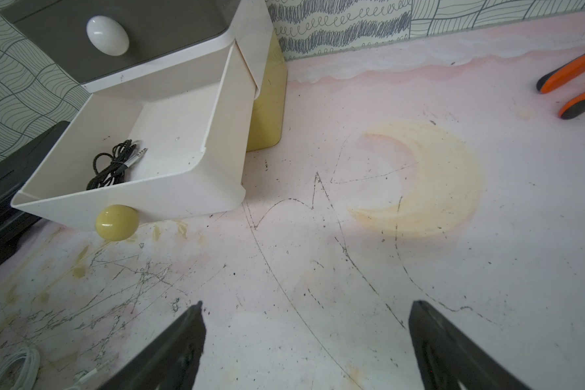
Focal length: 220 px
Query: What is the remaining forward travel for the fingers to reach the round white knob?
Result: Only counting the approach direction, the round white knob is forward of the fingertip plane by 166 mm.
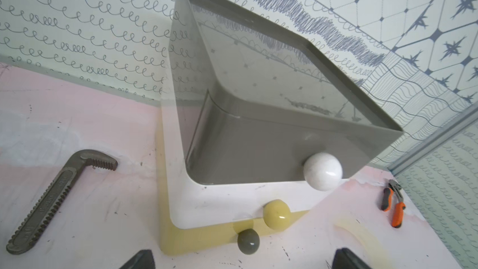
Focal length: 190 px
Query: What is the remaining forward travel for the fingers to reach the white knob?
Result: Only counting the approach direction, the white knob is forward of the fingertip plane by 58 mm.
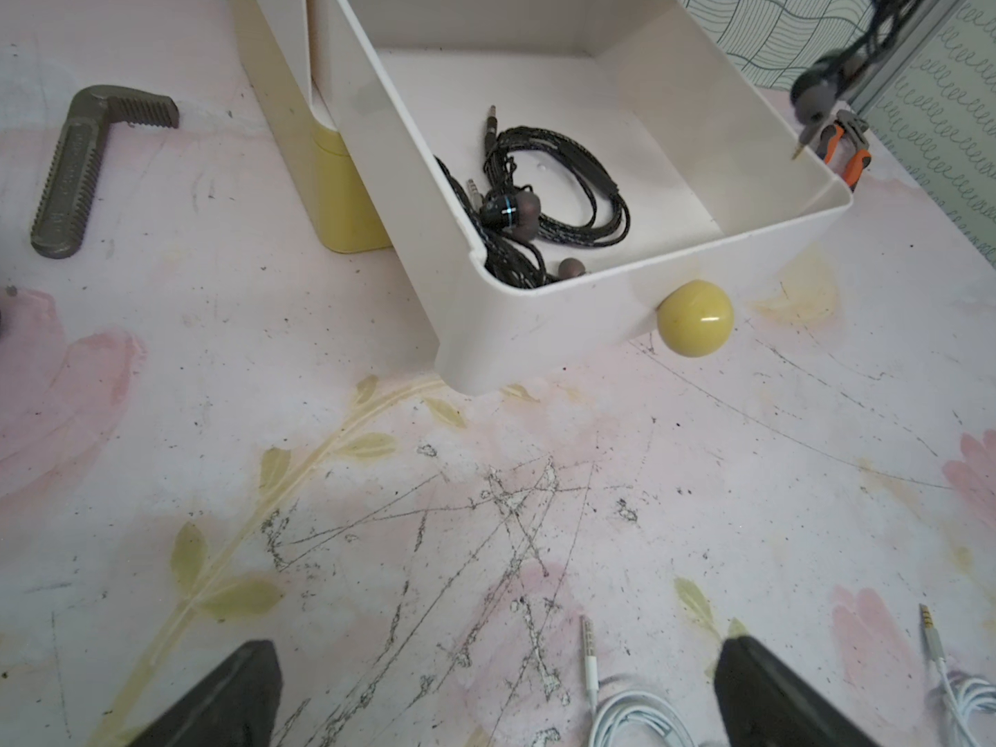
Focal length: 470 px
Query: What is the remaining forward travel for the fingers to reach the white drawer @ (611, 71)?
Result: Only counting the approach direction, the white drawer is forward of the fingertip plane by 287 mm.
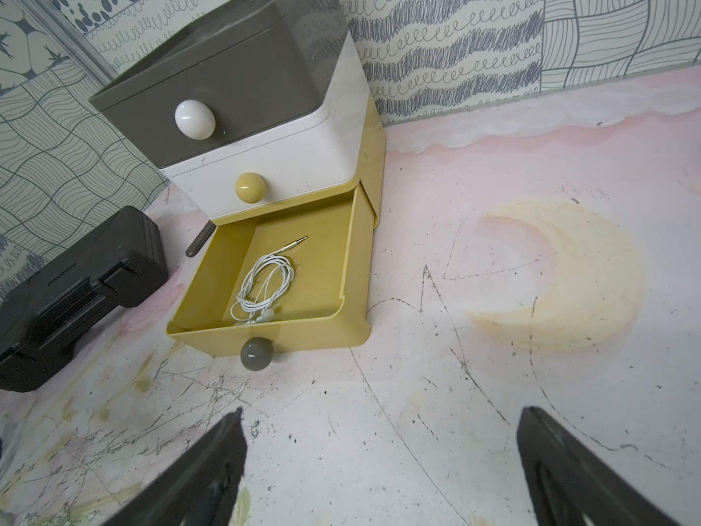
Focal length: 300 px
Query: What is the remaining forward travel for the fingers to reach the mustard bottom drawer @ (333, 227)?
Result: Only counting the approach direction, the mustard bottom drawer is forward of the fingertip plane by 292 mm.
